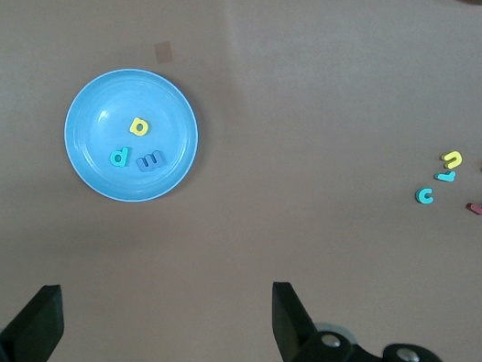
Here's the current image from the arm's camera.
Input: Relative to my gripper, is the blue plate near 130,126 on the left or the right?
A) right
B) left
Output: B) left
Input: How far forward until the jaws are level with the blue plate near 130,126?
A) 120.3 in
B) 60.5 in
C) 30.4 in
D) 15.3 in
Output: D) 15.3 in
